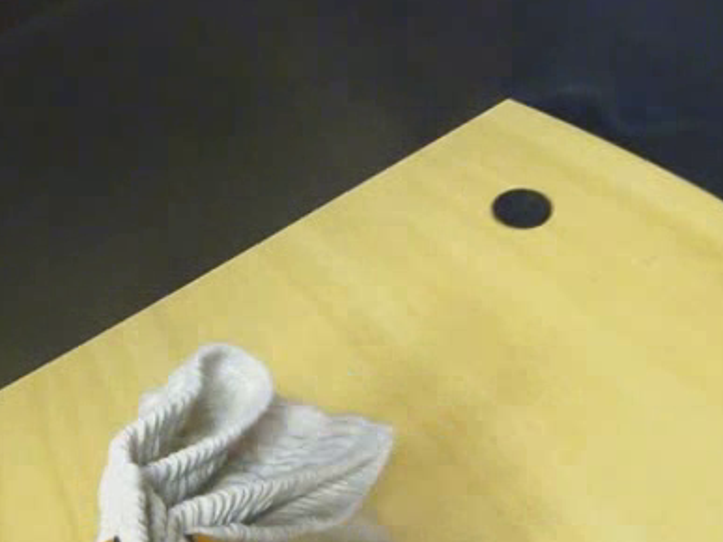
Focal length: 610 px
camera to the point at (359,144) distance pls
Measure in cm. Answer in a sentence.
From the viewpoint of this photo, the point at (359,144) is 62.1 cm away.
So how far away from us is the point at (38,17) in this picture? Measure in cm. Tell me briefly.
The scene depth at the point at (38,17) is 32.3 cm.
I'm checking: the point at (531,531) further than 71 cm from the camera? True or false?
false
